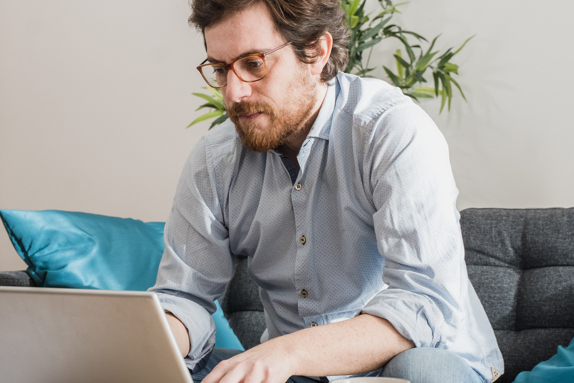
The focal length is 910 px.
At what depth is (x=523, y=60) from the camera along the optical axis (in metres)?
2.49

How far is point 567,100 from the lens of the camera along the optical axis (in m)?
2.44

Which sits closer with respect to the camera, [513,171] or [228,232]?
[228,232]

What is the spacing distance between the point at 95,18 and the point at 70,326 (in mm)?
2570

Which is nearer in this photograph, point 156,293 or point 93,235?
point 156,293

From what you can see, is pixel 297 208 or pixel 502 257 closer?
pixel 297 208

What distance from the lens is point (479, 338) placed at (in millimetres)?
1444

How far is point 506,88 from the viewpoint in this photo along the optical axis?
2.51m

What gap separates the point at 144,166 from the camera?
3.15 meters

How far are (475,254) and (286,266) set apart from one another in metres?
0.70

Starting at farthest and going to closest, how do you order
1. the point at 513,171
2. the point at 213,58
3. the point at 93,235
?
the point at 513,171 > the point at 93,235 > the point at 213,58

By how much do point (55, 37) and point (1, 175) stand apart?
0.58 meters

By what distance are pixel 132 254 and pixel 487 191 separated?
3.47 feet

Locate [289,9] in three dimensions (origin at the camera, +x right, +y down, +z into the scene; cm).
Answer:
(0, -29, 146)

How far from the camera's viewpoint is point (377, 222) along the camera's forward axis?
1331 millimetres

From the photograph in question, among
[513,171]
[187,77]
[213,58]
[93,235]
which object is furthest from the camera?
[187,77]

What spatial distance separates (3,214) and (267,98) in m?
0.72

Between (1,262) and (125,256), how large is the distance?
167 cm

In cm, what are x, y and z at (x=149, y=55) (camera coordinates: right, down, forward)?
(-47, -47, 315)

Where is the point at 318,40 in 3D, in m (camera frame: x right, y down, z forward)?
(0.05, -0.25, 1.51)

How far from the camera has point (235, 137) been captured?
1565 mm

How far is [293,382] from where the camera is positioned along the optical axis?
138cm

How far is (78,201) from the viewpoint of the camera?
10.8ft
